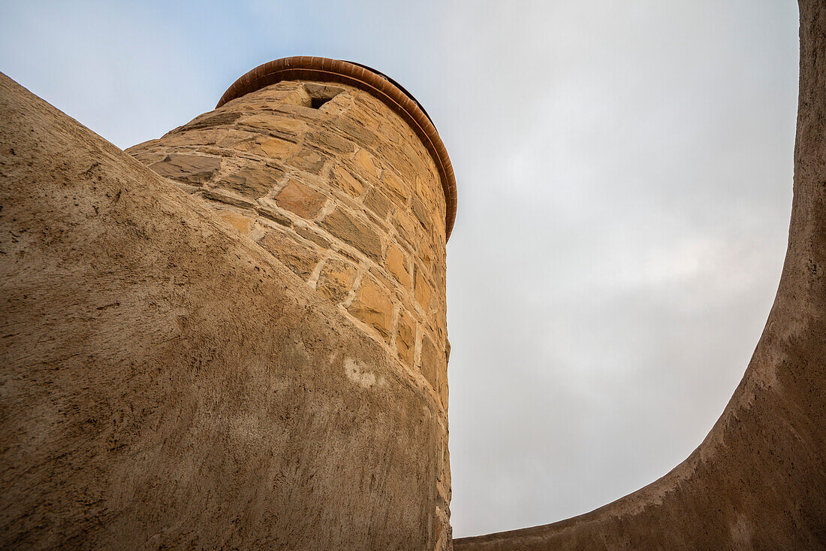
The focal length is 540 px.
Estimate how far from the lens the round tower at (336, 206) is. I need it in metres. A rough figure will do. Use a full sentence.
The estimated depth of the round tower at (336, 206) from the camera is 3.8 m.
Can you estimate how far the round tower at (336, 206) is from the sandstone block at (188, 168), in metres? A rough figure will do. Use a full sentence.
From the sandstone block at (188, 168) to the round tower at (336, 206) it is 1.0 m.
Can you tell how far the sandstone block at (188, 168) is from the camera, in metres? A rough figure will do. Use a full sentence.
From where the picture was taken, the sandstone block at (188, 168) is about 3.5 m away.
